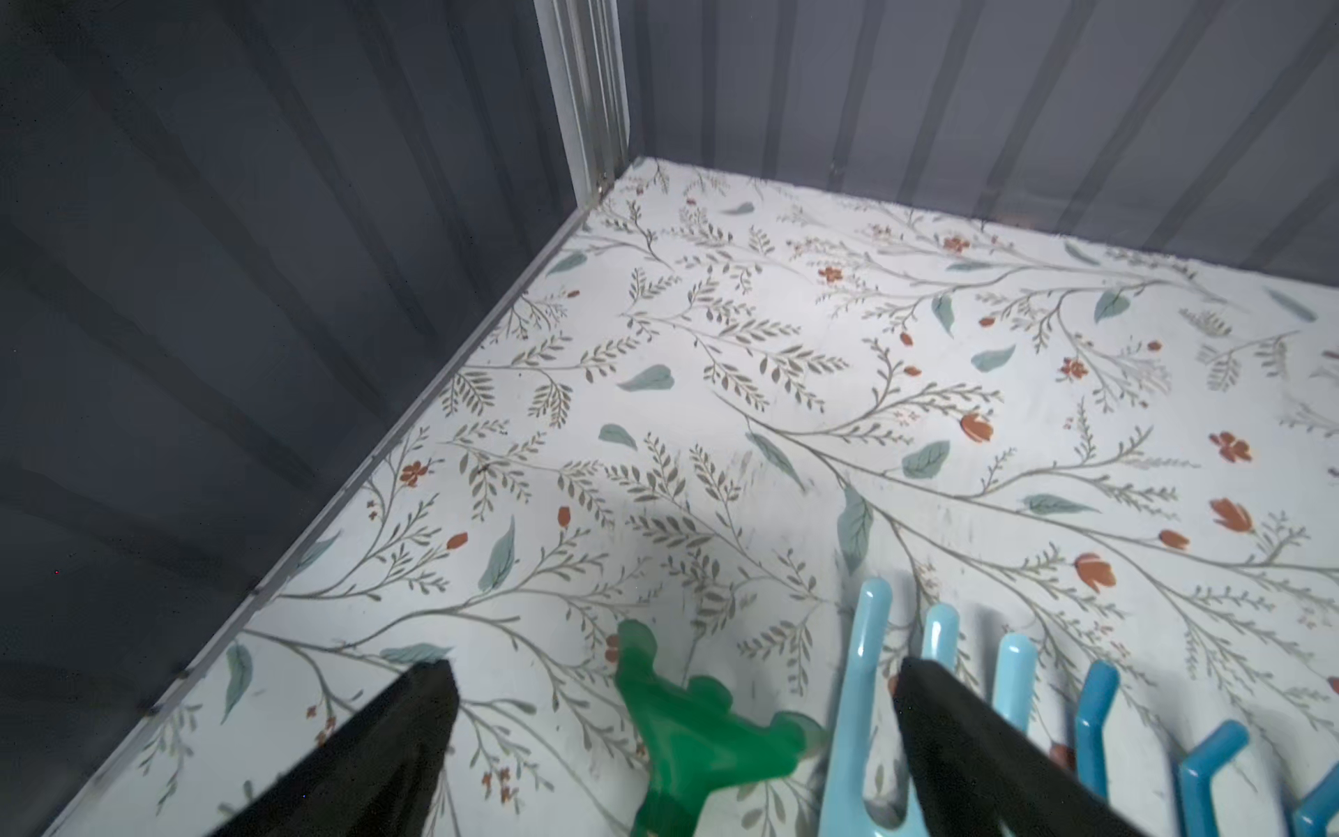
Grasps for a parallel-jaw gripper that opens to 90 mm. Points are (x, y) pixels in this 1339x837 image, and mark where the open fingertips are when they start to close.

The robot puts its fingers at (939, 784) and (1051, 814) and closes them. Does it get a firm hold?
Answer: No

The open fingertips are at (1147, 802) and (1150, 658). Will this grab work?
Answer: No

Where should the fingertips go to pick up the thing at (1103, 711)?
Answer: [[1042, 702], [1128, 693]]

